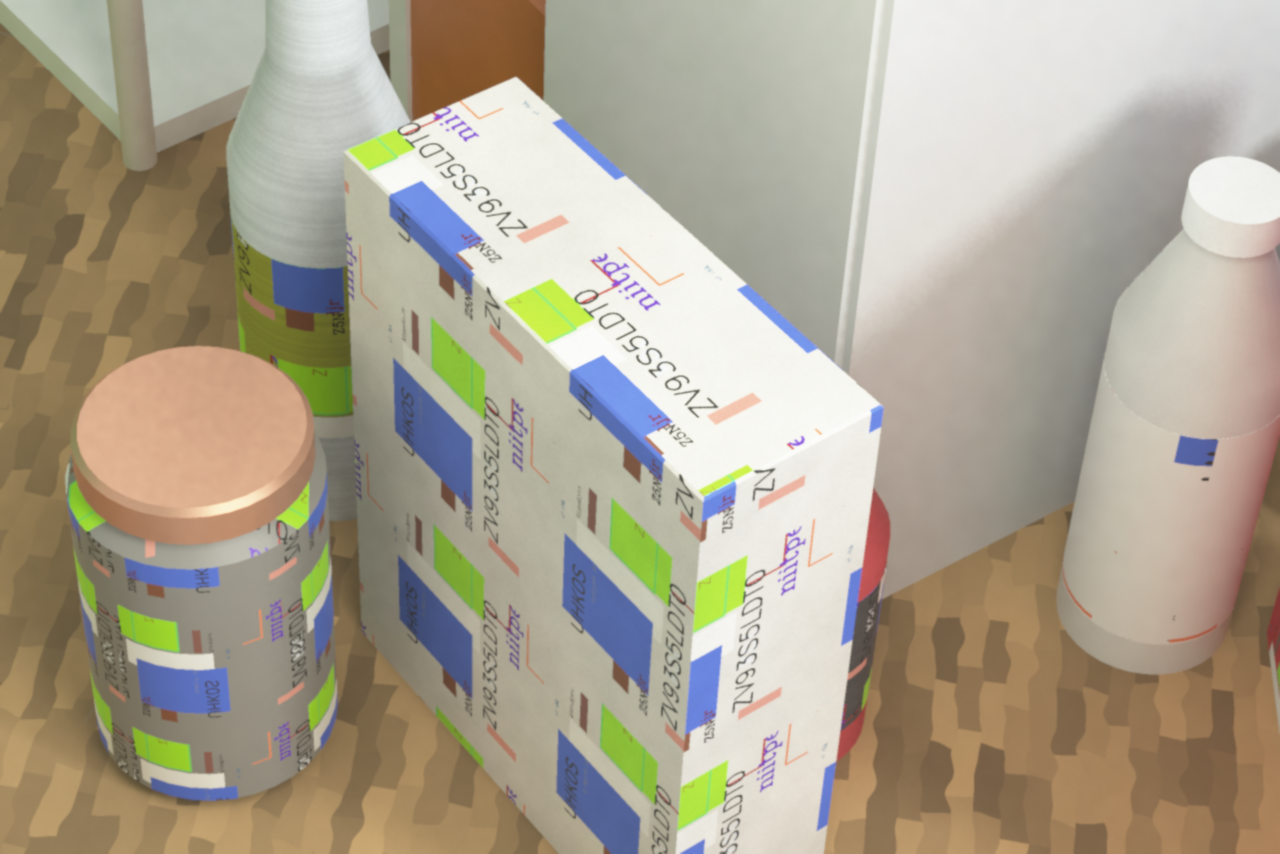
Between the jar at [204, 571] and the box at [598, 491], what's the distance? Measure in cm.
12.8
Work out how far the jar at [204, 571] is from the camera's viewpoint. Measure in cm.
86.7
Depth estimate for the bottle at [1181, 434], please. Measure in cm.
92.2
Estimate, in the real 3D scene, the distance from the spot at [1227, 219] to the bottle at [1181, 434]. Measure in cm.
7.5
What's the camera's distance to the box at [598, 491]? Measure in cm.
81.0
The spot at [869, 714] vs the spot at [704, 786]: is the first one farther from the camera?
Yes.
The spot at [867, 823] — depth? Measure in cm.
95.1
Can you measure the spot at [704, 786] to the spot at [867, 823]? Measure in cm.
11.4
